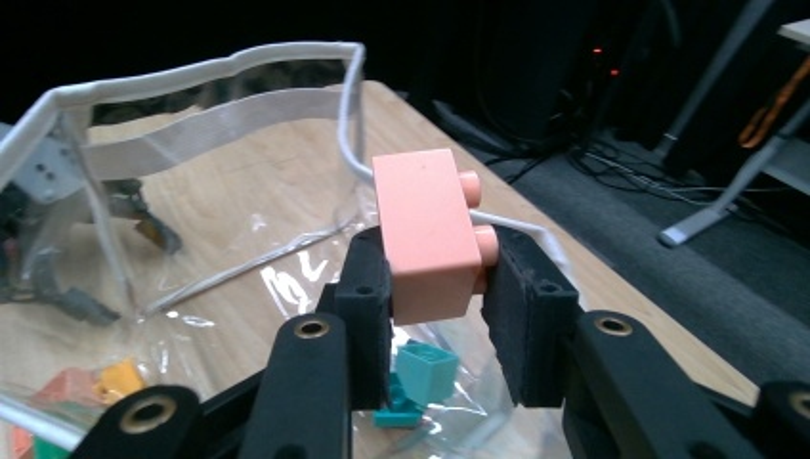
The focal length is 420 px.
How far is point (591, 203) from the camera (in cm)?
165.3
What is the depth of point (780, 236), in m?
1.673
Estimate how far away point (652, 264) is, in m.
1.447
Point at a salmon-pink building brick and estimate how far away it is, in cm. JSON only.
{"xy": [426, 232], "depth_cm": 9.1}
